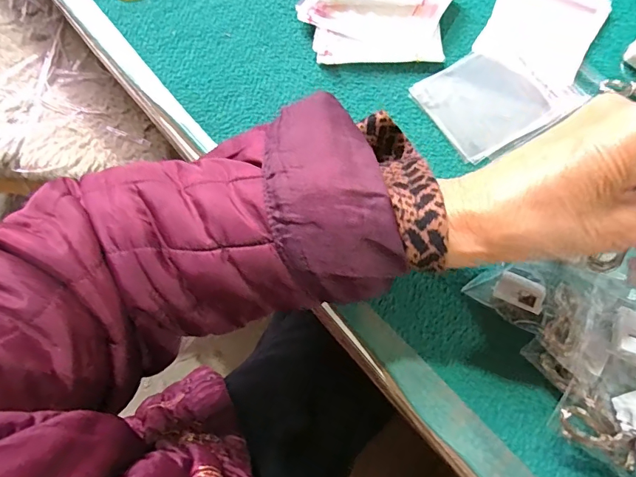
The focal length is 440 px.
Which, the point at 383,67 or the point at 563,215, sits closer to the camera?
the point at 563,215

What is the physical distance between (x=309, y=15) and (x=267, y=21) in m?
0.04

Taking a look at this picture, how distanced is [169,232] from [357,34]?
21.1 centimetres

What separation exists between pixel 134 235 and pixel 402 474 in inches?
26.70

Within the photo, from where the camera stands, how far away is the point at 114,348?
22.5 cm

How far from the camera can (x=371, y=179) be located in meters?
0.21

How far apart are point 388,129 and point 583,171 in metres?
0.11

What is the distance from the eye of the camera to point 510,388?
25.4cm

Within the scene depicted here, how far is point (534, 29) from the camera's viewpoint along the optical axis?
0.33 m

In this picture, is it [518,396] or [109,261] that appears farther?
[518,396]

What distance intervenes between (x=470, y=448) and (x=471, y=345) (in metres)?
0.06

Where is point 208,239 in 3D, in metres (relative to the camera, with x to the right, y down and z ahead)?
(-0.056, 0.000, 0.223)

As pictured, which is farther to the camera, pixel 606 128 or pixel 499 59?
pixel 499 59

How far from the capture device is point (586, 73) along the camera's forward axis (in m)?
0.32

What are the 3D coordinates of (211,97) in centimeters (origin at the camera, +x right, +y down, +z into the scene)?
(-7.8, -10.4, 31.6)

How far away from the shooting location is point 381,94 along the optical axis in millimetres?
316

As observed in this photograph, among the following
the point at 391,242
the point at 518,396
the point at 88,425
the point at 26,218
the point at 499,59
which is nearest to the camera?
the point at 88,425

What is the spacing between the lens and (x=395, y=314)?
0.878 feet

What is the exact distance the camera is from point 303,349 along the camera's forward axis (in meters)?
0.38

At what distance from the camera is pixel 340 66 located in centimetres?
32.2

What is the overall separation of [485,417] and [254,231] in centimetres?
16.7

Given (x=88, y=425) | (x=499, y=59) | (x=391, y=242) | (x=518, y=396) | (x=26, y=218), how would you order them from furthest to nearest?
1. (x=499, y=59)
2. (x=518, y=396)
3. (x=26, y=218)
4. (x=391, y=242)
5. (x=88, y=425)

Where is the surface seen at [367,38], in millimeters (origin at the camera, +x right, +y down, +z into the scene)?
(38, -153, 325)
